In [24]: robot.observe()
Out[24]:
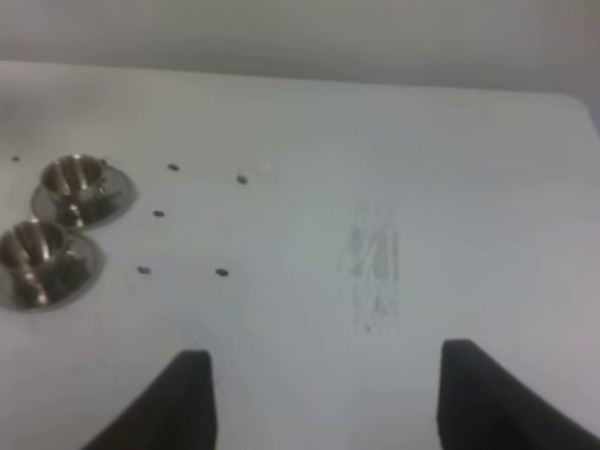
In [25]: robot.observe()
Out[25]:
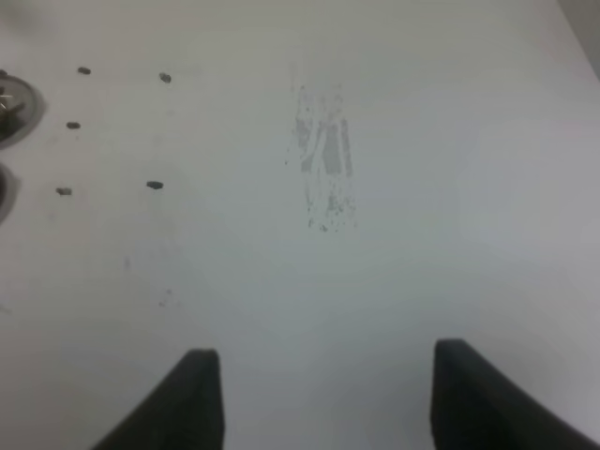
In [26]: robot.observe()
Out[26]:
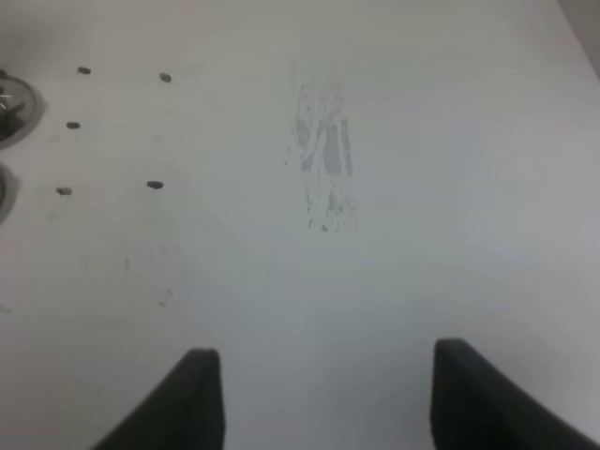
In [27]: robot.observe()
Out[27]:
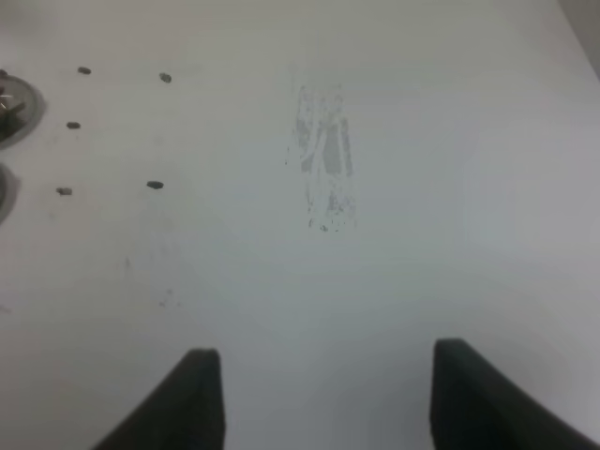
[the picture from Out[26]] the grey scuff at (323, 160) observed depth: 0.48m.
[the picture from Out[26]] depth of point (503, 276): 0.42m.
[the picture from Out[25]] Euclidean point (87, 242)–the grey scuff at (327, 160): 0.20m.
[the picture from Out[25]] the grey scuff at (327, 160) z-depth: 0.48m.
